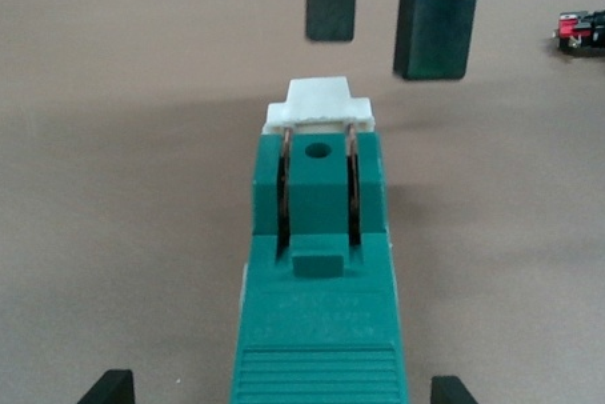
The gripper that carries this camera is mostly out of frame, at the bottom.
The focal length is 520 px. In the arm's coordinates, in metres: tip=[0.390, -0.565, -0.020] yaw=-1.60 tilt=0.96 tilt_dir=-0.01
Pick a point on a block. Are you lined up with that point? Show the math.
Block: pixel (319, 322)
Where the gripper would land if lowered straight down: (283, 402)
Offset right in the picture ≈ 0.013 m
Offset up in the picture ≈ -0.002 m
Picture right, in the arm's axes = (cos(yaw), sin(yaw)) = (cos(-1.60), sin(-1.60)) = (-0.029, -1.000)
Picture up, in the arm's axes = (-sin(yaw), cos(yaw)) = (1.000, -0.029)
Move = offset right × picture right + offset up × picture up = 0.013 × (-0.029, -1.000) + (-0.002) × (1.000, -0.029) = (-0.002, -0.013) m
Goal = tip + move = (0.390, -0.565) + (-0.002, -0.013) = (0.388, -0.578) m
Length of the move = √((-0.002)² + (-0.013)²) = 0.013 m
Lined up (within 0.02 m)? 0.013 < 0.02, so yes
